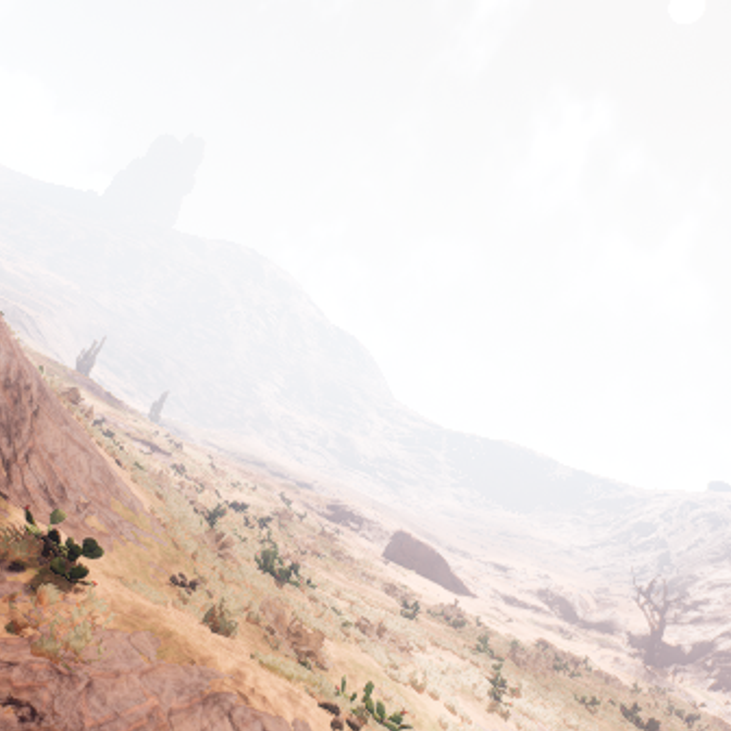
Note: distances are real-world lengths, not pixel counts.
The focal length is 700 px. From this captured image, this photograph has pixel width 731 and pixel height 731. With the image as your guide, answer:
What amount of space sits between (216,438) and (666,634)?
151ft

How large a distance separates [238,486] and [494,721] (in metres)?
27.7

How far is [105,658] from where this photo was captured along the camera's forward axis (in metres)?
6.76

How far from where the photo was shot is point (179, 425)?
7677cm

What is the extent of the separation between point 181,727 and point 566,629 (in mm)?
54646

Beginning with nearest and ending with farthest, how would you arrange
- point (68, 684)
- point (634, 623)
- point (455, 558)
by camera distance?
point (68, 684), point (634, 623), point (455, 558)

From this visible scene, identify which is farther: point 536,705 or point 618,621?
point 618,621

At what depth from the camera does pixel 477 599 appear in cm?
5073

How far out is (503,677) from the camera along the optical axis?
1895cm

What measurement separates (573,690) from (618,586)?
51662 mm

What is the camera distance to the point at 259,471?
223 ft

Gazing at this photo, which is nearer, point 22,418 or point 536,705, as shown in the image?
point 22,418

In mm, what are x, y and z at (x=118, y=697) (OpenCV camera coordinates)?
(-2200, 2895, 6324)

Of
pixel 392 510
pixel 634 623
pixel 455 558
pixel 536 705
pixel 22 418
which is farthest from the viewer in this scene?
pixel 392 510

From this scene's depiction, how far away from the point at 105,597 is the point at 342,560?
28.0 m

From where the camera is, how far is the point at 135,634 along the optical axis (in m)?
7.33

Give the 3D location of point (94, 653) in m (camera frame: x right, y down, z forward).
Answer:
(-2.60, 2.71, 6.77)

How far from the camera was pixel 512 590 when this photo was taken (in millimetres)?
61803

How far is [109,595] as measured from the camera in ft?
26.3

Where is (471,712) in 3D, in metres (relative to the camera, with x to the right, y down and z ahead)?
(2.12, 7.08, 15.21)

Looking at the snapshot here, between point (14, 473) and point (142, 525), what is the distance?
8.36 feet

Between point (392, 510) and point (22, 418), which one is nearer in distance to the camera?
point (22, 418)

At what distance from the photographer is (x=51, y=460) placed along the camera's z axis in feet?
34.6
